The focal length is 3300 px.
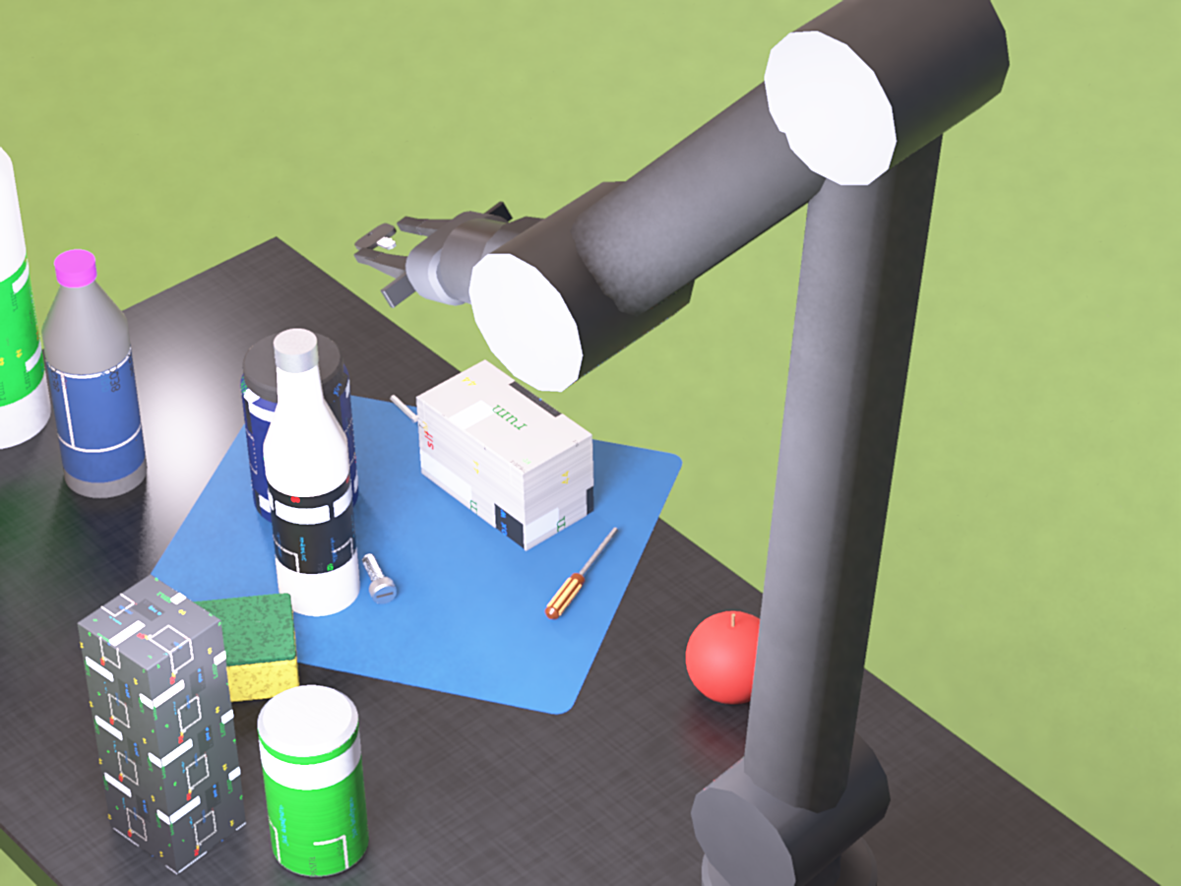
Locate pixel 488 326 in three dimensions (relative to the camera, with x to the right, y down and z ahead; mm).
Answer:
(-59, -67, 1898)

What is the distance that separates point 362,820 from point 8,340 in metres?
0.545

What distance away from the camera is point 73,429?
2503 millimetres

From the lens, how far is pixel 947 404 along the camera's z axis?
3.644 meters

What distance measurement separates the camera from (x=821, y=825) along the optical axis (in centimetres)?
209.8

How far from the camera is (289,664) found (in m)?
2.343

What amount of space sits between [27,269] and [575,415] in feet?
3.902

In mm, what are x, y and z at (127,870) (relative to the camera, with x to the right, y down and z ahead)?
(-314, 290, 2235)

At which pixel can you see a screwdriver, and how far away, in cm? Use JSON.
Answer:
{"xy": [574, 583], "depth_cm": 243.4}

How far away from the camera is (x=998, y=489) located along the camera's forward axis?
352.8cm

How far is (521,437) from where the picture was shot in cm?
246.4

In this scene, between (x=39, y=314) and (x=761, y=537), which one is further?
(x=39, y=314)

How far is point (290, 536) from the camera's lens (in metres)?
2.385

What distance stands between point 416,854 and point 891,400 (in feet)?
1.842

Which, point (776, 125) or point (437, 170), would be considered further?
point (437, 170)

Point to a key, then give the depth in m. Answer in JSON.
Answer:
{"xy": [378, 237], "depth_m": 2.155}

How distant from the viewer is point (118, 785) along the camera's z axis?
2226 millimetres

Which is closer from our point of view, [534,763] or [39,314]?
[534,763]

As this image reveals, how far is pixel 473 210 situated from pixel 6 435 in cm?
143.0
